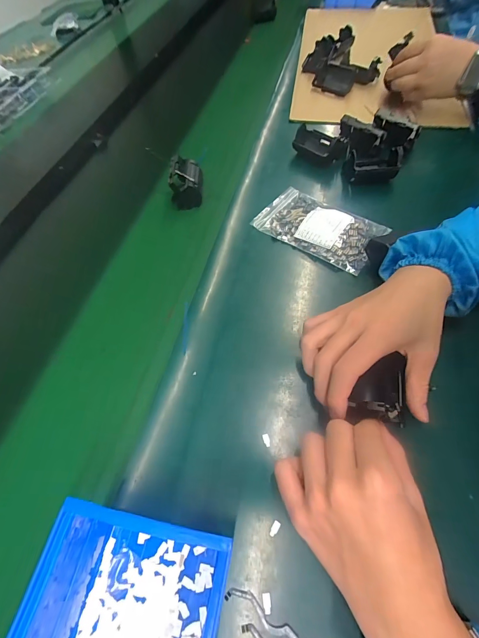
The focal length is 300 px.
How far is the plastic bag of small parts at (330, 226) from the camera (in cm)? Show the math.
Opposite edges: (257, 214), (367, 261)
Actual span: about 15.8 cm
Span in pixels = sqrt((367 - 257)^2 + (261 - 214)^2) = 120 px
Depth = focal length * actual span / span in pixels = 300 * 15.8 / 120 = 39.5 cm
